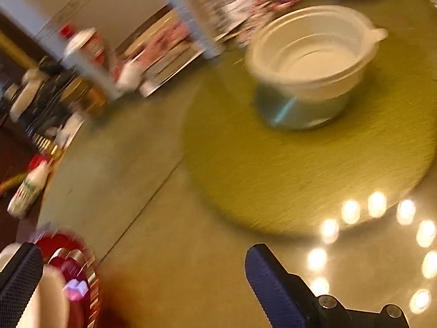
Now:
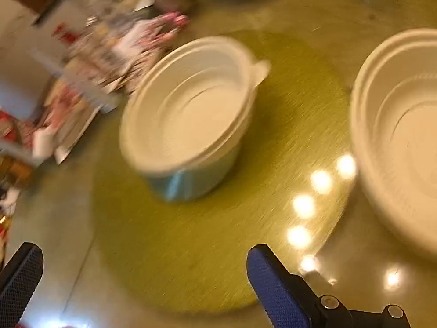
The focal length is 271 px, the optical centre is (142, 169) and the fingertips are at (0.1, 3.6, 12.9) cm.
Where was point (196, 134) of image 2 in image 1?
[315, 70]
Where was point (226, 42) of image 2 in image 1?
[349, 12]
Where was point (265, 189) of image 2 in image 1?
[368, 131]
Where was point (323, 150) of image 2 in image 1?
[415, 112]
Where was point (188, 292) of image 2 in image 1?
[280, 210]
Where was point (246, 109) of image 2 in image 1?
[364, 61]
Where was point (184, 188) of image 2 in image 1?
[291, 118]
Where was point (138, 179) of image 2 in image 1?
[244, 105]
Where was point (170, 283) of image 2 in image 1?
[264, 201]
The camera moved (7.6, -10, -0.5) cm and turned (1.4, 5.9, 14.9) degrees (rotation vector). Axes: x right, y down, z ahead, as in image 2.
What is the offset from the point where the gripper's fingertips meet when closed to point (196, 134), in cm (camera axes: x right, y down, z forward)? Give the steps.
In image 1: (315, 70)
Lens distortion: too large to triangulate
Depth ~ 27.7 cm
Right of the camera = (x - centre x) * depth / focal length = (196 - 142) * 27.7 / 271 = 5.5 cm
Down from the camera = (y - centre y) * depth / focal length = (134 - 169) * 27.7 / 271 = -3.6 cm
Offset = (right, down, depth) - fingertips = (5.5, -3.6, 27.7) - (0.1, 3.6, 12.9) = (5.4, -7.2, 14.8) cm
Between the fingers? no
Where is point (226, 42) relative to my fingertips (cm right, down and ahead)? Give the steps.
In image 1: (349, 12)
Lens distortion: too large to triangulate
Depth ~ 22.6 cm
Right of the camera ~ 7.9 cm
Down from the camera ~ -11.9 cm
Offset = (right, down, depth) - fingertips = (7.9, -11.9, 22.6) - (0.1, 3.6, 12.9) = (7.8, -15.5, 9.7) cm
Between the fingers? no
